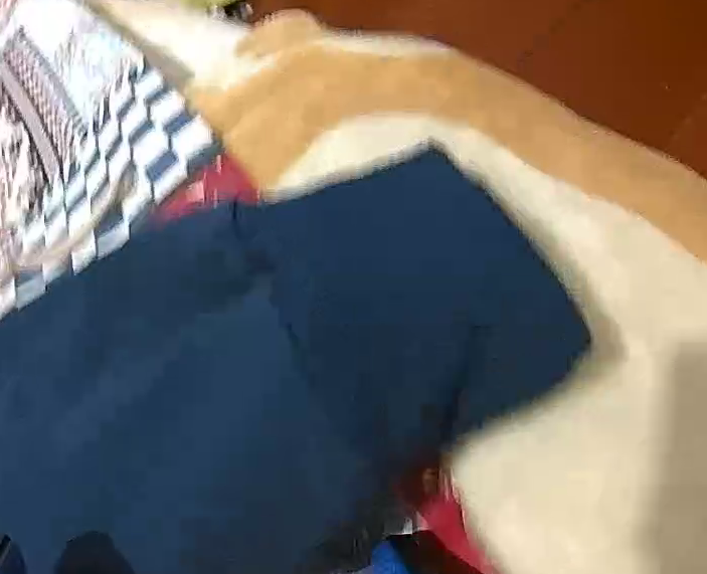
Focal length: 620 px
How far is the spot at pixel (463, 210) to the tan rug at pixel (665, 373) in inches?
2.2
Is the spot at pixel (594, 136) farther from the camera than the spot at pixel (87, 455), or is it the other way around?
spot at pixel (594, 136)
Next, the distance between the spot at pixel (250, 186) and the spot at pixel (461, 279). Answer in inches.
3.1
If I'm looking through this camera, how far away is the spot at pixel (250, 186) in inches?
7.1
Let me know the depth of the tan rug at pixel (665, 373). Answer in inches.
4.7
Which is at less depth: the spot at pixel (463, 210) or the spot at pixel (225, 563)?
spot at pixel (225, 563)
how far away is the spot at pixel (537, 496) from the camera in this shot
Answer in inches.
4.2
